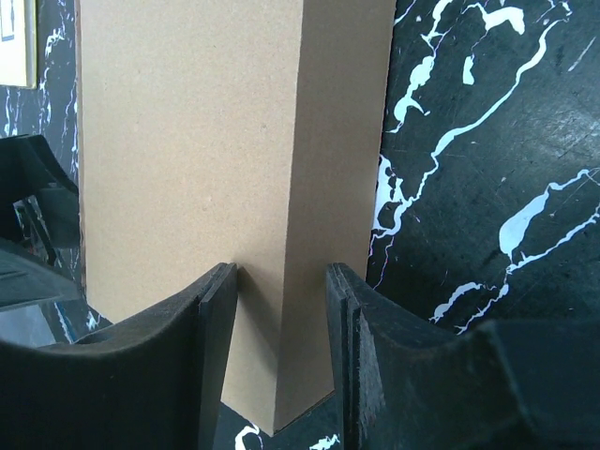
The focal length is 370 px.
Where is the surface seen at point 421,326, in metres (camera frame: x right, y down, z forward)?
(0.025, 0.021, 0.077)

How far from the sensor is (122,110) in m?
0.20

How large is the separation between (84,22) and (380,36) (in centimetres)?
17.4

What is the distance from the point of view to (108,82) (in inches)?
8.01

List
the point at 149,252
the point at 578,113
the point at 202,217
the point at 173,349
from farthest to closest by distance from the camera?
the point at 149,252 > the point at 202,217 > the point at 578,113 > the point at 173,349

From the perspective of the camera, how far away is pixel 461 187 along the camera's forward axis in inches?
5.96

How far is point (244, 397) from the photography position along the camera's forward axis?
152 mm

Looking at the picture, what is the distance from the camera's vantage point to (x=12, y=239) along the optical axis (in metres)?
0.32

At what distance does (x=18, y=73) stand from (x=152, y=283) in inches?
17.95

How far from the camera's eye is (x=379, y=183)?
6.88 inches

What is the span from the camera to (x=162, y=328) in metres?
0.08

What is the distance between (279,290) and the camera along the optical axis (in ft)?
0.44

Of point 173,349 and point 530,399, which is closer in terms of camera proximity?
point 530,399

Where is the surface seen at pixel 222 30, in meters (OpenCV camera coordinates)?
(-0.031, -0.078, 0.144)

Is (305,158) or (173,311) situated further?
(305,158)

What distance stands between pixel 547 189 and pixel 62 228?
0.36m

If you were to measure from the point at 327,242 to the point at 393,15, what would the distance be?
0.345 feet
